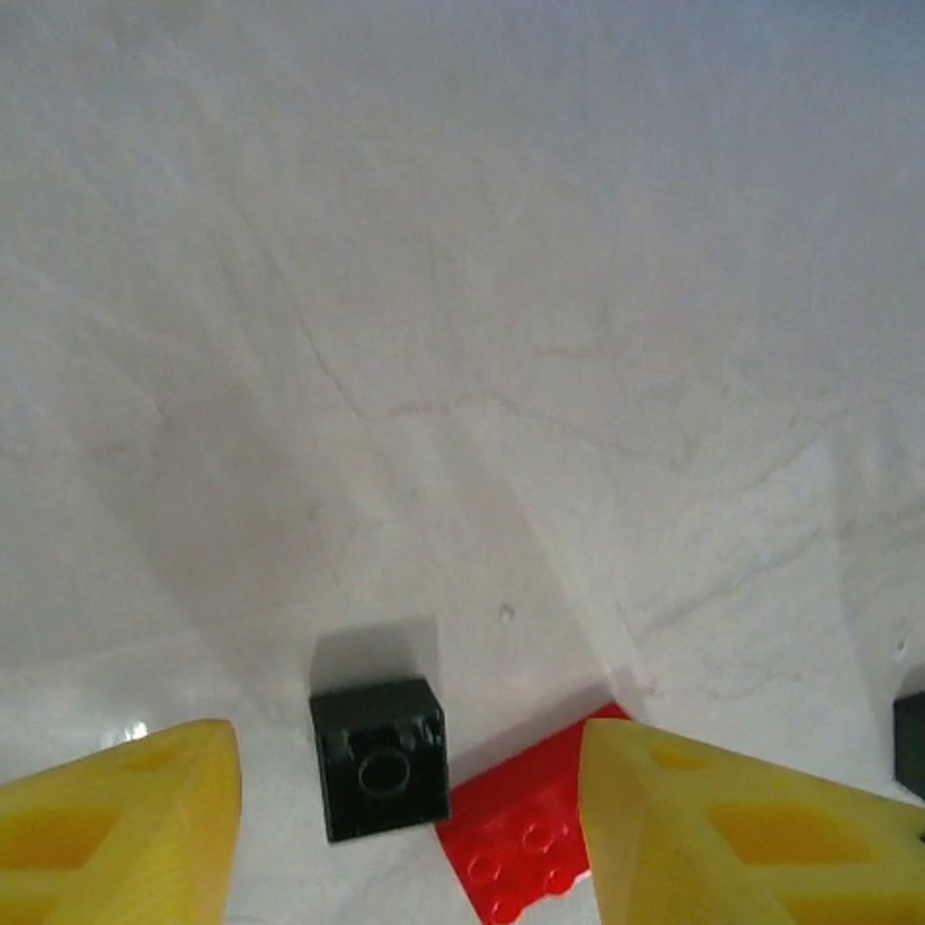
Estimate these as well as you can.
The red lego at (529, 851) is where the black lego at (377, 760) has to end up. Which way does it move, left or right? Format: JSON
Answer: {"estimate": "right"}
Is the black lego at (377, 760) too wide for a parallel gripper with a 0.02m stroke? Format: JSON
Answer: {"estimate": true}
